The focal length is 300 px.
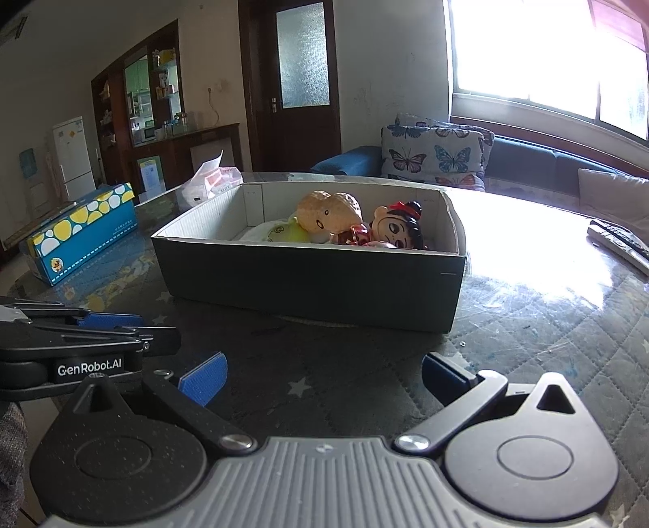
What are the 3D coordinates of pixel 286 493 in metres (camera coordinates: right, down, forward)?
(-0.006, 0.036, 0.043)

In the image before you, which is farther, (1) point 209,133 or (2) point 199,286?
(1) point 209,133

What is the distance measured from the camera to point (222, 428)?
0.062 metres

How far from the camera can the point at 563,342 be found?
0.196m

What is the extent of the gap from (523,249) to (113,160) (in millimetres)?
4860

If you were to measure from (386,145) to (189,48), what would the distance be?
222.6cm

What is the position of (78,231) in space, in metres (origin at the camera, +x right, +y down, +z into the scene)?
(-0.389, -0.082, 0.358)

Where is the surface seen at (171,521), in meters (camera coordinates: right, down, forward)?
(-0.024, 0.038, 0.032)

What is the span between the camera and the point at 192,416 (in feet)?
0.211

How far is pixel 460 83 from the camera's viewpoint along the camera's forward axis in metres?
1.918

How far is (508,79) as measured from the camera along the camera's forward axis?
5.559ft

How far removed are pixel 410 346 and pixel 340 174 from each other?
3.992ft

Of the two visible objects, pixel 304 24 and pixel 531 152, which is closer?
pixel 531 152

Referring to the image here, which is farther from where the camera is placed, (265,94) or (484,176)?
(265,94)

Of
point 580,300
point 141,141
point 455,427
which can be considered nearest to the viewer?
point 455,427

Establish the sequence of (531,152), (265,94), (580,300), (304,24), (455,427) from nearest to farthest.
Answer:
1. (455,427)
2. (580,300)
3. (531,152)
4. (304,24)
5. (265,94)

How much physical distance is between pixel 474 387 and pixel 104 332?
0.155 m

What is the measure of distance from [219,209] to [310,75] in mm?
2404

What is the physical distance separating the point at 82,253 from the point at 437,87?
201.2 centimetres

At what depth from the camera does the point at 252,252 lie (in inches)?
8.75

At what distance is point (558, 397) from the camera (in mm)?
65

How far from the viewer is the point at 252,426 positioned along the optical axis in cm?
16.9

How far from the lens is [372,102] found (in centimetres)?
176.3
